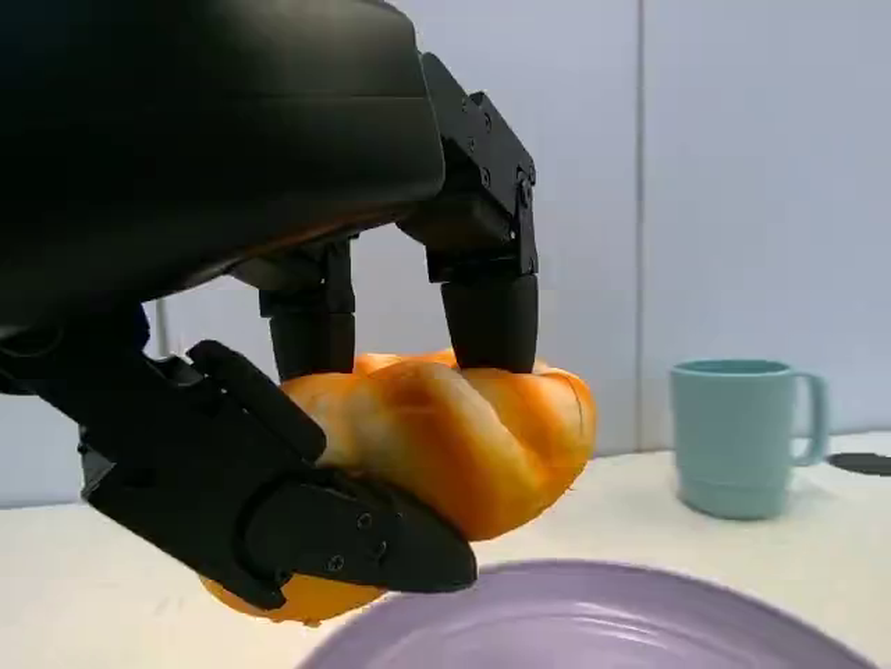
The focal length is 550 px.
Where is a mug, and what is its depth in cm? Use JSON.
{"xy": [738, 435], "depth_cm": 31.9}
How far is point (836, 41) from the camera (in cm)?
40.0
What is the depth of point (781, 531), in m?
0.31
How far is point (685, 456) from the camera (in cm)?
34.5
